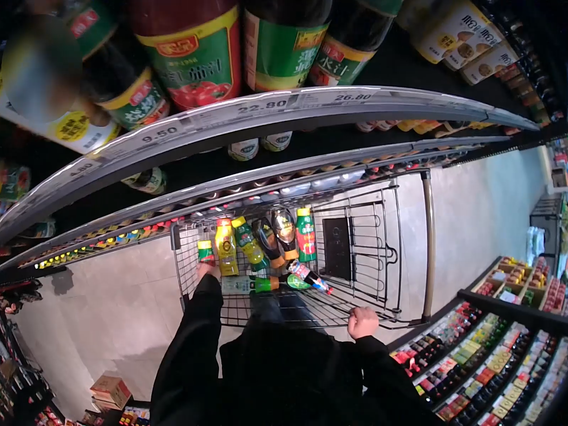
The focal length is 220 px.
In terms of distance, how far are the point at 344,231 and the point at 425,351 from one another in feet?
4.72

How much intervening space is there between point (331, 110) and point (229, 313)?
1.43 m

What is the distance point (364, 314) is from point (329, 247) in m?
0.30

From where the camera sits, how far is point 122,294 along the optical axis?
1.18m

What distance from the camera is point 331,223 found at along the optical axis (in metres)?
0.79

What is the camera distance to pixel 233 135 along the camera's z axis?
0.666ft

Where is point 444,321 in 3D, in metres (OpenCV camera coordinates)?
(1.452, 0.937, 1.358)

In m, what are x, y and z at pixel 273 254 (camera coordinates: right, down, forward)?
(-0.043, 0.166, 0.860)

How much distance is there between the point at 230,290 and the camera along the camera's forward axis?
0.80m

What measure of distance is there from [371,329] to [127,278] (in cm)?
147.1

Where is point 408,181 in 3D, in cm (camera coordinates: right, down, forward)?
(90.6, -22.8, 138.3)

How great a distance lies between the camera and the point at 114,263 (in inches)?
44.02

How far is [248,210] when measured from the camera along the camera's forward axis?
2.825ft

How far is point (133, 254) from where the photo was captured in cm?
112.4

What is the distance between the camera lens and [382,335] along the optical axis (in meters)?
1.34

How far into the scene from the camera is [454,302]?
186.2cm

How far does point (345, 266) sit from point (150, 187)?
647 mm
